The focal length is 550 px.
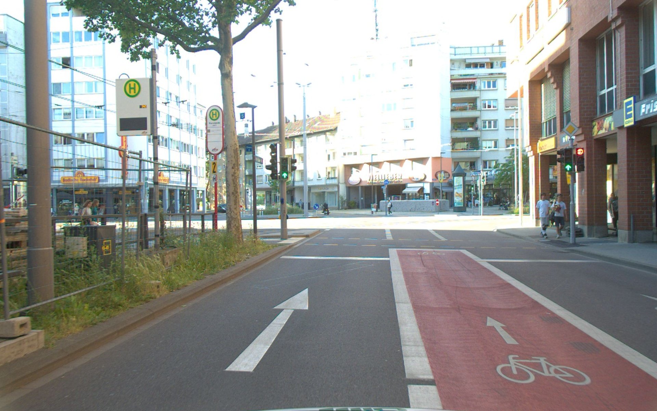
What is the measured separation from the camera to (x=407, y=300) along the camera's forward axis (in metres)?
8.73

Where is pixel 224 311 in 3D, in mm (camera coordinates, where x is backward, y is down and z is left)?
(-7656, 1447, 1513)

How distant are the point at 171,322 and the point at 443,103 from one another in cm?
7533

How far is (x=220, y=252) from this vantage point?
12.2 metres

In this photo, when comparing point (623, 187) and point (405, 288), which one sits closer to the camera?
point (405, 288)

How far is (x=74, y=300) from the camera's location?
6.66 metres

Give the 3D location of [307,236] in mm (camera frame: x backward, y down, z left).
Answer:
(-23313, 1374, 1137)

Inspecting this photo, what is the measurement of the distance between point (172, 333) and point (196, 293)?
2.45 meters

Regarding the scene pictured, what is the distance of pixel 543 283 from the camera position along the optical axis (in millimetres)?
10509

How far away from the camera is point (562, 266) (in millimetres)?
12951

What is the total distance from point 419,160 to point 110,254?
72.7m

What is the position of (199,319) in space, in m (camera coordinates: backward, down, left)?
(-7.13, 1.44, 1.74)

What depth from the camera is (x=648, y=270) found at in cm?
1215

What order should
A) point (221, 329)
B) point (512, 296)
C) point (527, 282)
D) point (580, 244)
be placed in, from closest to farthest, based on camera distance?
point (221, 329) → point (512, 296) → point (527, 282) → point (580, 244)

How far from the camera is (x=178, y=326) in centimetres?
680

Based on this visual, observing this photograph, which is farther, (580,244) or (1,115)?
(580,244)

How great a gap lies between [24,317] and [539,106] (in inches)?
1121

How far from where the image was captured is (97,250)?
811 cm

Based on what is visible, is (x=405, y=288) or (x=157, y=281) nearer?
(x=157, y=281)

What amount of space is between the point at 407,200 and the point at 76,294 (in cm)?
6570

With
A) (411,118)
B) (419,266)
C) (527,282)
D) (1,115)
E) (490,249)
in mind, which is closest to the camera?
(1,115)

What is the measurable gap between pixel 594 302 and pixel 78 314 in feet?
24.0

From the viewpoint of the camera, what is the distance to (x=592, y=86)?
71.7ft
